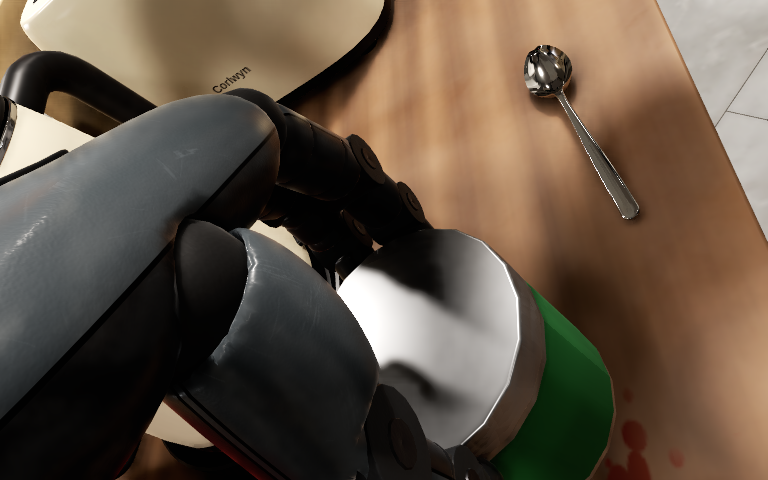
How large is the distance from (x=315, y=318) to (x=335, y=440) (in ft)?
0.066

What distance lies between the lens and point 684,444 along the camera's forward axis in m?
0.243

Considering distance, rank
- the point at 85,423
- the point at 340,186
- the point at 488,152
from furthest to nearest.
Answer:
the point at 488,152 > the point at 340,186 > the point at 85,423

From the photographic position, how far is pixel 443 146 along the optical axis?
40.5cm

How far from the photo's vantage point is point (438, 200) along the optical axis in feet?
1.264

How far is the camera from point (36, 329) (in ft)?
0.198

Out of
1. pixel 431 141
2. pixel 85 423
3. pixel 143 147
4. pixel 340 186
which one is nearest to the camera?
pixel 85 423

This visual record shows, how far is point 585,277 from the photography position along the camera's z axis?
30.1cm

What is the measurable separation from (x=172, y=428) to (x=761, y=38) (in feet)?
4.701

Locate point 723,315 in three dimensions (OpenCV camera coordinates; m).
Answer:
(0.144, 0.032, 0.255)

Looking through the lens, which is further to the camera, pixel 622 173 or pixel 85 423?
pixel 622 173

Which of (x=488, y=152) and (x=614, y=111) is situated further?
(x=488, y=152)

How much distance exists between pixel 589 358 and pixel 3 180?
0.546 ft

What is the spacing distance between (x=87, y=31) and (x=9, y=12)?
13.3cm

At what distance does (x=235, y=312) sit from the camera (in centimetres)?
8.6

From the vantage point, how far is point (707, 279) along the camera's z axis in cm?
26.5

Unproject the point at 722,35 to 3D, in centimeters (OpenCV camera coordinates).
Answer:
(75.9, -45.9, 135.0)

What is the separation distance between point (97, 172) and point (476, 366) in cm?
10.4

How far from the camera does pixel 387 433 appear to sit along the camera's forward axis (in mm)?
107

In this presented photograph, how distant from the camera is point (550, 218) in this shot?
1.077ft

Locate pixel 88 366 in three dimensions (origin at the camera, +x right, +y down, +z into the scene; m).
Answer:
(-0.031, 0.013, 0.063)

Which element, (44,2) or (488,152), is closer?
(488,152)

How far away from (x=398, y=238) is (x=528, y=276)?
148 millimetres
